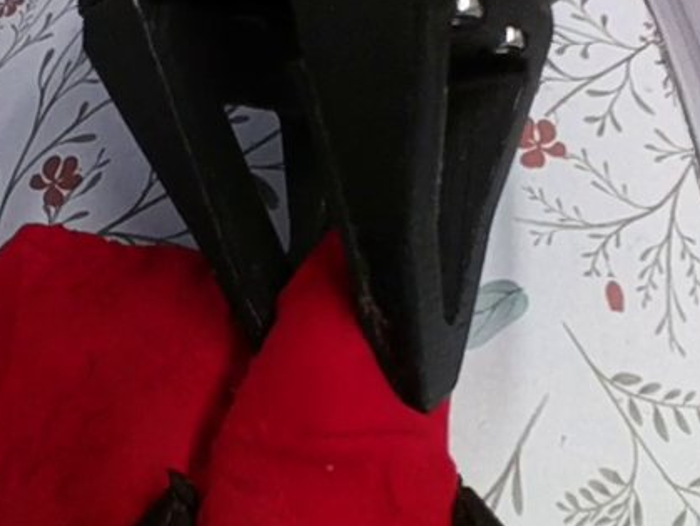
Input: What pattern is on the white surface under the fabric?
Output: It has a floral pattern with thin branches, leaves and small flowers.
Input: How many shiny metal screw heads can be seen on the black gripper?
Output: Two shiny screw heads can be seen.
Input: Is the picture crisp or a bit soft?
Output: A bit soft
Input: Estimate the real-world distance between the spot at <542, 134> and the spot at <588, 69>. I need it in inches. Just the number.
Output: 1.5
